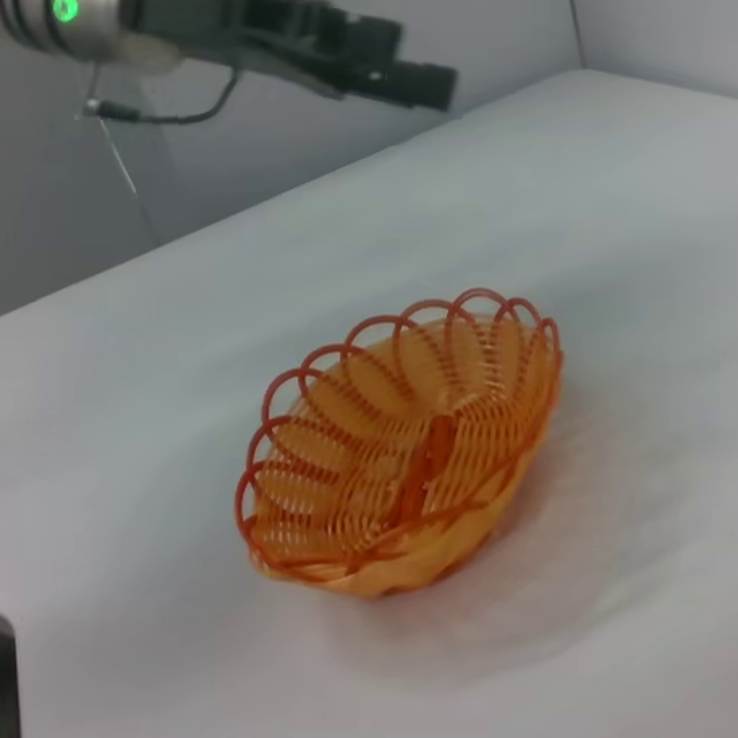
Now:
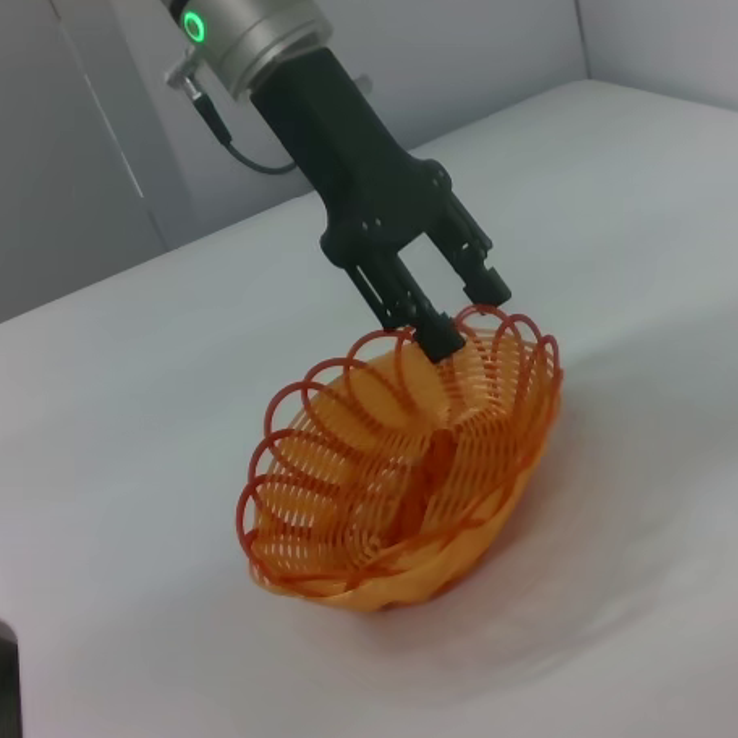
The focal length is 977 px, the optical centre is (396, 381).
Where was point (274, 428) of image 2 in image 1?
[272, 414]
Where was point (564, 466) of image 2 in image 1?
[565, 451]
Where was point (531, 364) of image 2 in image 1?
[531, 348]
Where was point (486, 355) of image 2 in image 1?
[485, 340]
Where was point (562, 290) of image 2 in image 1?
[560, 277]
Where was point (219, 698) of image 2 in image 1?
[218, 687]
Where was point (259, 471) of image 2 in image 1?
[258, 458]
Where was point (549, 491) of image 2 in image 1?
[550, 475]
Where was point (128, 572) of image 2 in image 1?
[125, 563]
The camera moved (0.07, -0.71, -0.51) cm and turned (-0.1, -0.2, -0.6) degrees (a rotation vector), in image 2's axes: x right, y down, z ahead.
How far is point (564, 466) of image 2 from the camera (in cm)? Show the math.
Match in image 1: (565, 451)
Lens distortion: small
With the camera's turn undone = (565, 451) rotated by (0.1, 0.2, 0.6) degrees = (568, 451)
Disparity in y = 451 - 466 = -15 px
Pixels from centre = 451 - 381 = 70 px
Depth = (focal length × move down - pixels from centre × move ahead) / disparity = (977 × (-0.71) - 70 × (-0.51)) / (-15) = (-693.67 - (-35.7)) / (-15) = -657.97 / (-15) = 43.9 cm
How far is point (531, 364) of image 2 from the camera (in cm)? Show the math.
Match in image 1: (531, 348)
Lens distortion: small
With the camera's turn undone = (531, 348) rotated by (0.1, 0.2, 0.6) degrees = (535, 348)
Disparity in y = 348 - 364 = -16 px
Pixels from centre = 348 - 381 = -33 px
Depth = (focal length × move down - pixels from centre × move ahead) / disparity = (977 × (-0.71) - (-33) × (-0.51)) / (-16) = (-693.67 - 16.83) / (-16) = -710.5 / (-16) = 44.4 cm
